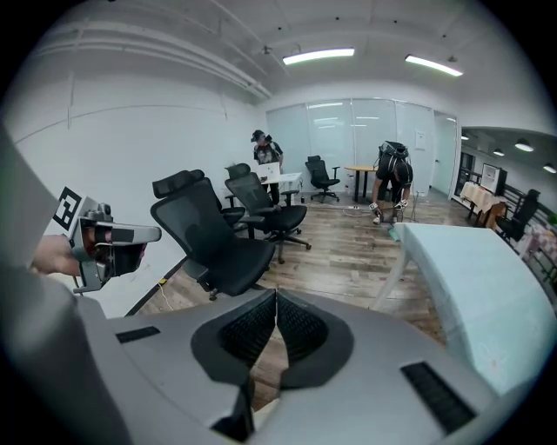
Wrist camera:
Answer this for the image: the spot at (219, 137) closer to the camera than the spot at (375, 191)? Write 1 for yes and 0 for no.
0
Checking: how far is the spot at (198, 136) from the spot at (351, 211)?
Around 2.84 meters
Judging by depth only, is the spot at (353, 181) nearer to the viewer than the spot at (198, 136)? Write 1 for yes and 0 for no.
0
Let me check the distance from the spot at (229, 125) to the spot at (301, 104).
Around 1.87 meters
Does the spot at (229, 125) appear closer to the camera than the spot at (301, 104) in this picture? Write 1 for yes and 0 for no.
1
